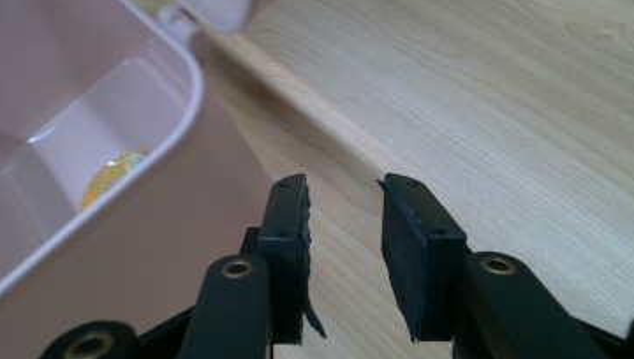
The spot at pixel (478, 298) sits 65mm from the camera.
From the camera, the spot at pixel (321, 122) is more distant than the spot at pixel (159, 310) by 83mm.
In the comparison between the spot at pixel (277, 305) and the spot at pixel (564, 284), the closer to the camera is the spot at pixel (277, 305).
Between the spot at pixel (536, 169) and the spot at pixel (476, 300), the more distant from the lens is the spot at pixel (536, 169).
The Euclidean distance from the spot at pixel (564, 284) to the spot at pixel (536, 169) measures 64mm.
